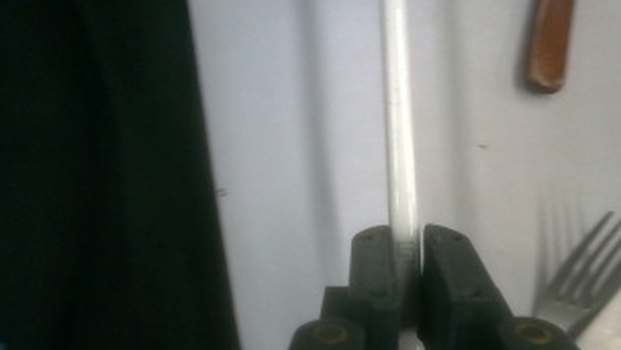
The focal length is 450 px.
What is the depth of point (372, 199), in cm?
16.2
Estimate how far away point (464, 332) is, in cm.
7.4
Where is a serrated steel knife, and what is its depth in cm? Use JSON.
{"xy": [615, 336], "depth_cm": 16.1}
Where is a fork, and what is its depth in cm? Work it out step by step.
Pixel: (591, 275)
Edge pixels: (573, 253), (616, 287)
Size in pixels = sqrt((616 - 573)**2 + (287 - 253)**2) = 55 px
True size ~ 2.1 cm
Depth = focal length * true size / size in pixels = 450 * 2.1 / 55 = 17.2 cm
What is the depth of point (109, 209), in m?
0.179
